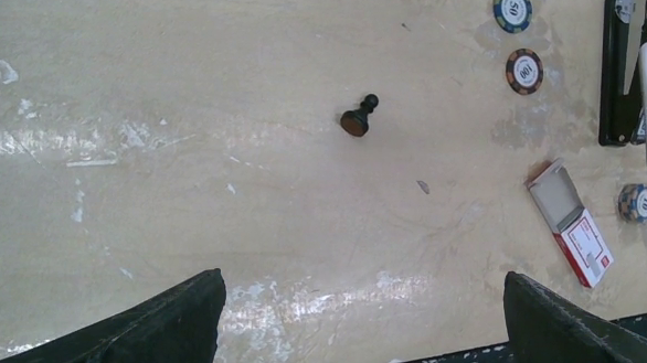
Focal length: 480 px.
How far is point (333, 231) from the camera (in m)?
0.35
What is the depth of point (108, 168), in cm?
28.6
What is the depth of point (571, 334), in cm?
9.5
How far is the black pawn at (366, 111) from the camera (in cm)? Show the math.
True size ≈ 3.4 cm
Edge pixels: (346, 131), (378, 100)
Apparent size = √((378 - 346)² + (131 - 100)²) = 45 px
Distance = focal length × true size / apparent size = 480 × 3.4 / 45 = 36.3 cm
